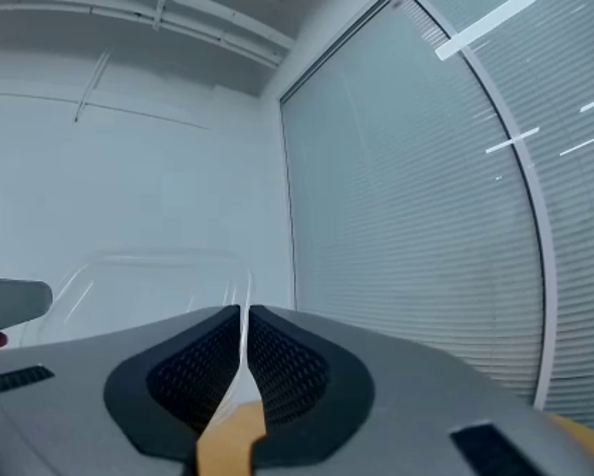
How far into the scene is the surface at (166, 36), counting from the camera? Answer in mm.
1092 millimetres
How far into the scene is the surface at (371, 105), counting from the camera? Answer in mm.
855 millimetres
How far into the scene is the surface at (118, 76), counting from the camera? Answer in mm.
864 millimetres
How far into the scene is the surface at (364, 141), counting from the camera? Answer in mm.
901 millimetres
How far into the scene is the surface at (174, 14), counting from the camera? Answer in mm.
752 millimetres
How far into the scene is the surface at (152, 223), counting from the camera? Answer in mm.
994 millimetres
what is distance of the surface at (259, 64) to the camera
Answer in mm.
1584 millimetres
